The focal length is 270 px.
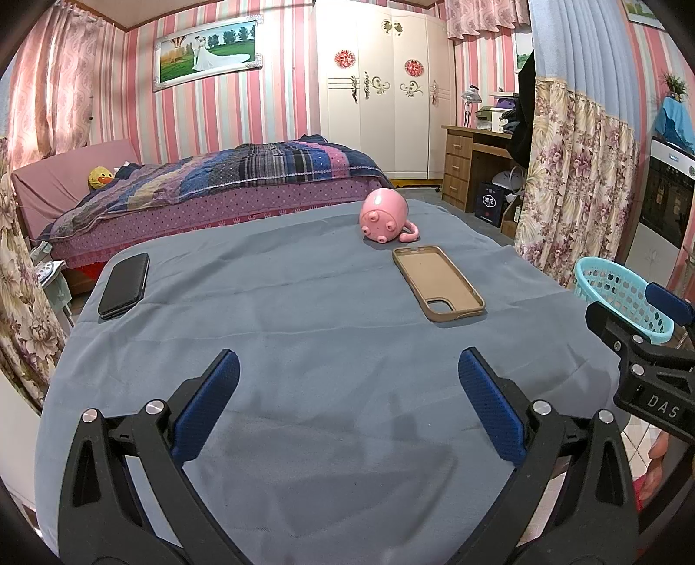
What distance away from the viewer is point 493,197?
6.045 ft

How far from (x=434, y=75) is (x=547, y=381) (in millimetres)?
3185

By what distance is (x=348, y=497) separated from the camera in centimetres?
12.7

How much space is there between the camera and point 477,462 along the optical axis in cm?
13.8

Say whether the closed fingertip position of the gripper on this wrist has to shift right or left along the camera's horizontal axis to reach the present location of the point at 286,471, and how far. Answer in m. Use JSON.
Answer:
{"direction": "left", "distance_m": 0.041}

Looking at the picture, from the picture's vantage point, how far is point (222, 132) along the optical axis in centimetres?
252.9

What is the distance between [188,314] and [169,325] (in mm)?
28

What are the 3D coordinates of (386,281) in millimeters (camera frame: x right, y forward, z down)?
(49, 332, 6)

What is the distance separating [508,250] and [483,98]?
266.8 cm

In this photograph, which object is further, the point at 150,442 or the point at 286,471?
the point at 286,471

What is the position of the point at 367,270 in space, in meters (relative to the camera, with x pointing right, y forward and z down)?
(0.027, 0.356, -0.008)

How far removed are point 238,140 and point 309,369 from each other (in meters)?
3.174

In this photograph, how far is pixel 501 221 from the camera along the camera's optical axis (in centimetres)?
177.6

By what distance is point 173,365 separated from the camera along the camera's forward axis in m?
0.213

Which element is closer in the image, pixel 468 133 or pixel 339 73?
pixel 468 133

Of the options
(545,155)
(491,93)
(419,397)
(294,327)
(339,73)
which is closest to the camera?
(419,397)

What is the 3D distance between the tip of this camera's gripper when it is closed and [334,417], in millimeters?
86

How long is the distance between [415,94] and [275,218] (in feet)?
8.927

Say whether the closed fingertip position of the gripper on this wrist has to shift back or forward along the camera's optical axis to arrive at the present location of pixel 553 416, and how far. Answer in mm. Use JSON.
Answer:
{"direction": "back", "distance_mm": 78}

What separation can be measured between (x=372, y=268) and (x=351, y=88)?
256.5 cm

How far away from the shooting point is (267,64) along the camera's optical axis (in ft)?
7.365

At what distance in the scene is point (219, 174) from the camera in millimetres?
1133

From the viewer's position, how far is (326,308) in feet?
0.950

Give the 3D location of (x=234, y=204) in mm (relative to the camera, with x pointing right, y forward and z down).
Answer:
(-530, 1158, -337)

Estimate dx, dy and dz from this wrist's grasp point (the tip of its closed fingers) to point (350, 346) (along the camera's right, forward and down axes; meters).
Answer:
(0.003, 0.112, 0.030)

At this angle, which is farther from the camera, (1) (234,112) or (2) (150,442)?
(1) (234,112)

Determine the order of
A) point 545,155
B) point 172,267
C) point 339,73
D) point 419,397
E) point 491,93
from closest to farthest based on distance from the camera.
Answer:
point 419,397 → point 172,267 → point 545,155 → point 491,93 → point 339,73
